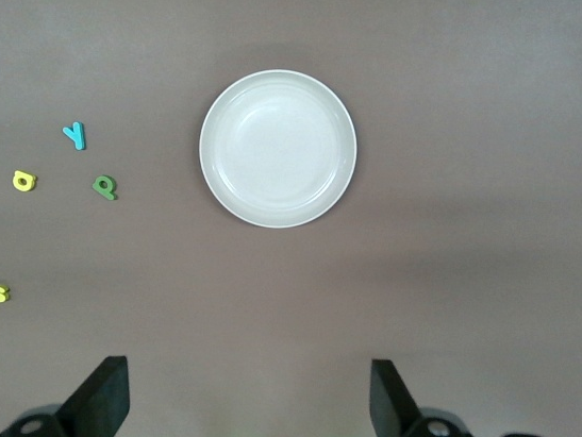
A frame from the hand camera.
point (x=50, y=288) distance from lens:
23 inches
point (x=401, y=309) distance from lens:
24 inches
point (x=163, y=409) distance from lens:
25 inches
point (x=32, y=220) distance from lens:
22 inches
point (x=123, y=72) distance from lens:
20 inches
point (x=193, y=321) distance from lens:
24 inches
